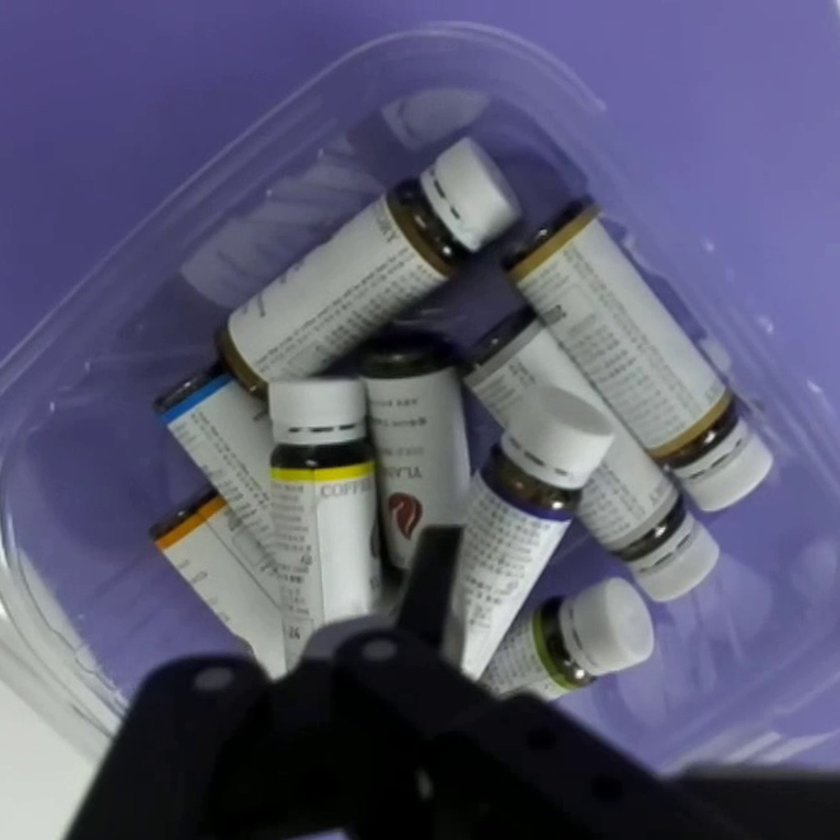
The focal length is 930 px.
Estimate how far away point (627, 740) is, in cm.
27.8
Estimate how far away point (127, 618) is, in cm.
28.7
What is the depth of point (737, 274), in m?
0.23
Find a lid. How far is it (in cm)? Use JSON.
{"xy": [465, 182], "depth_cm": 20.0}
